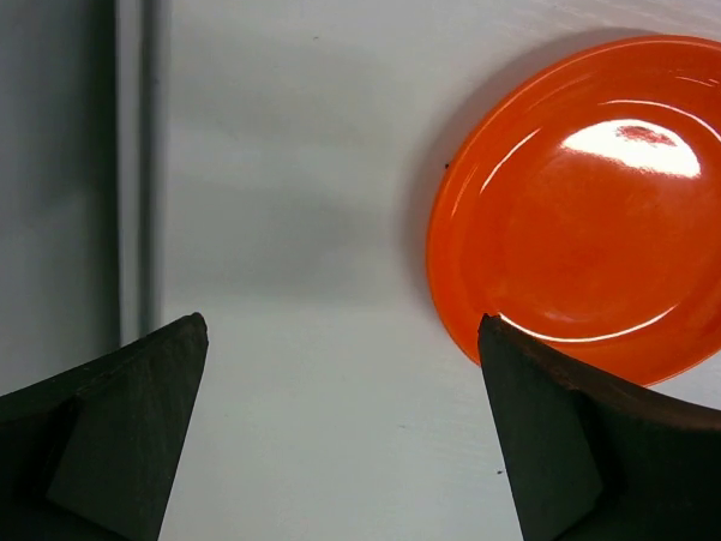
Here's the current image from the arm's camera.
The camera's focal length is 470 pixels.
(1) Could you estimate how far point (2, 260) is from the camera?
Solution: About 21.3 cm
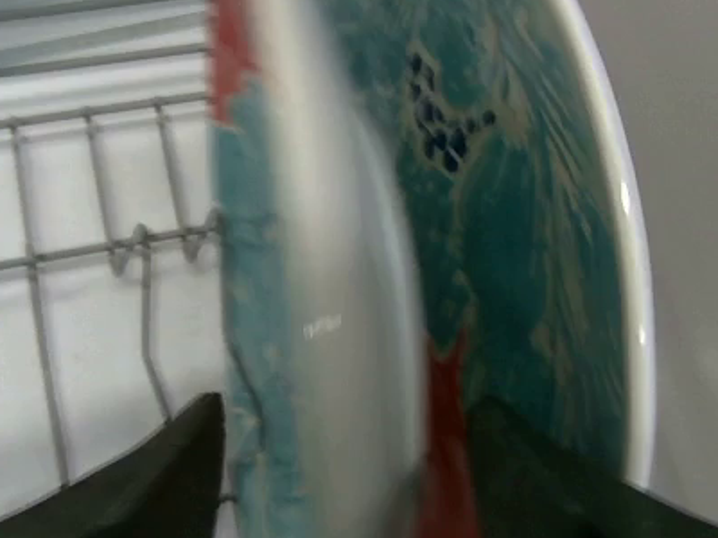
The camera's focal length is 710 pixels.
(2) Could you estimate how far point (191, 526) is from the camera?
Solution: About 11.3 cm
